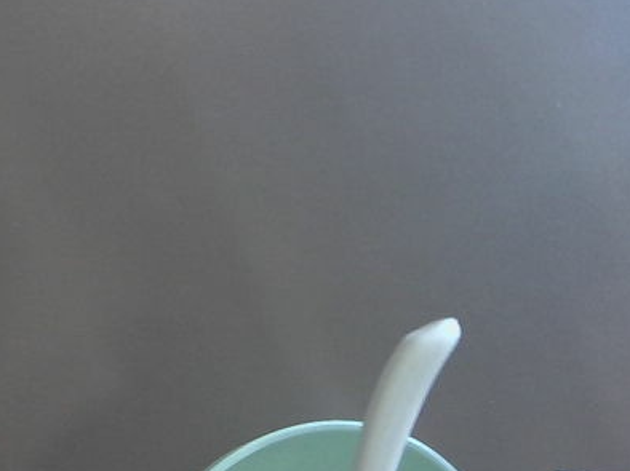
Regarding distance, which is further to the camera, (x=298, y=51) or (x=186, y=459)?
(x=298, y=51)

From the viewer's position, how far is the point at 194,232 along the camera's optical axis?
291mm

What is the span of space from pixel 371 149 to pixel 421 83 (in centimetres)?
4.3

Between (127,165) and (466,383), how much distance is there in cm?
16.9

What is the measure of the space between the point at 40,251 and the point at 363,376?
0.446 feet

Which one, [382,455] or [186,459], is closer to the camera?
[382,455]

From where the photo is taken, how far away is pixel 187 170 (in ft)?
0.96

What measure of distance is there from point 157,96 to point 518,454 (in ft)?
0.70

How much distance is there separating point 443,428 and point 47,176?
189 millimetres

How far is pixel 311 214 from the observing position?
310mm

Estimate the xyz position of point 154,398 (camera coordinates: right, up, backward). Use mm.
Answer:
(-59, -60, -275)

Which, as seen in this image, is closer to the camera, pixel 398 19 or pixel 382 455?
pixel 382 455

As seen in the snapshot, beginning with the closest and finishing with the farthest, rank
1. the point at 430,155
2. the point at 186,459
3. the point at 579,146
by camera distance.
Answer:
the point at 186,459, the point at 430,155, the point at 579,146

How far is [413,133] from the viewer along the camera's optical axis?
335 millimetres

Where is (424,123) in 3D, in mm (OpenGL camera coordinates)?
(50, 51, -339)

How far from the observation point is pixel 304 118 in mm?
317

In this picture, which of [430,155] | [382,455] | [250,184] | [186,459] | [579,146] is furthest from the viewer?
[579,146]

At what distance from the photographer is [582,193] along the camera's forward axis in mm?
364

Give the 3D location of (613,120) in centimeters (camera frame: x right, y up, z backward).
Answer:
(15.1, 5.8, -37.9)

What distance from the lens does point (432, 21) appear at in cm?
35.0

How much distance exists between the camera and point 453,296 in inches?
12.92

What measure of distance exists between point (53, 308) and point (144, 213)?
0.05 meters

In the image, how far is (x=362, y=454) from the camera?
0.547 ft
